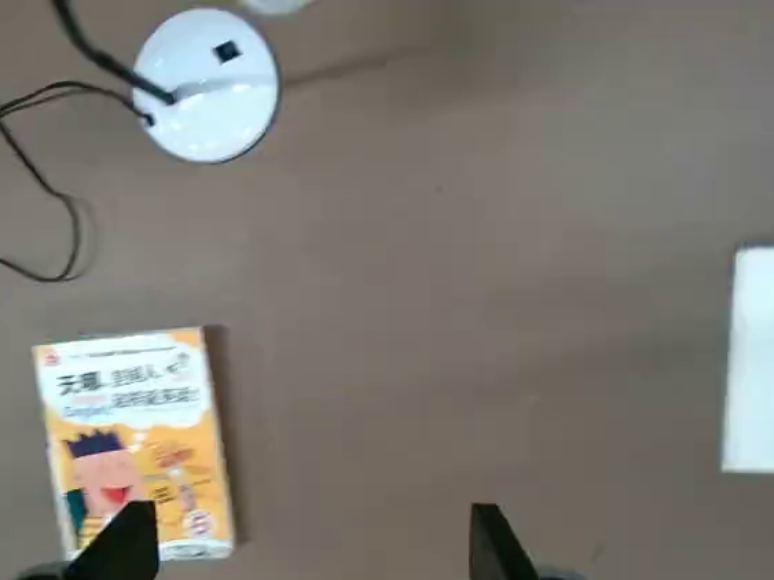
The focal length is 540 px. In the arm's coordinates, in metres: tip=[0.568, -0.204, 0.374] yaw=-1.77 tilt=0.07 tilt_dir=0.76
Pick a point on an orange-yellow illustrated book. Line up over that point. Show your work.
Orange-yellow illustrated book: pixel (132, 425)
Spot straight below the gripper: (364, 355)
Offset right in the image ≈ -0.231 m
Offset up in the image ≈ -0.068 m
Image right, in the arm's axes = (cos(yaw), sin(yaw)) = (cos(-1.77), sin(-1.77)) = (-0.198, -0.980)
Image up, in the arm's axes = (-sin(yaw), cos(yaw)) = (0.980, -0.198)
Move = offset right * image right + offset up * image up = -0.231 * (-0.198, -0.980) + (-0.068) * (0.980, -0.198) = (-0.021, 0.240) m
New position = tip + move = (0.568, -0.204) + (-0.021, 0.240) = (0.547, 0.036) m
Length of the move = sqrt((-0.021)^2 + 0.240^2) = 0.241 m
Already lined up (within 0.02 m)? 0.241 >= 0.02, so no
